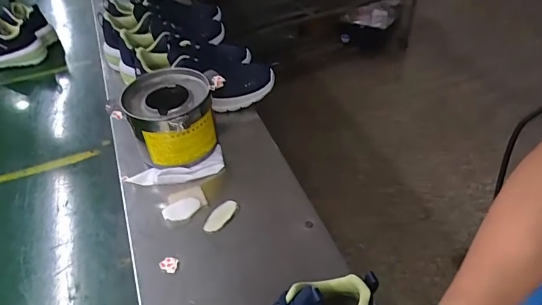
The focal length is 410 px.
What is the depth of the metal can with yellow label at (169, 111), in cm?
68.7
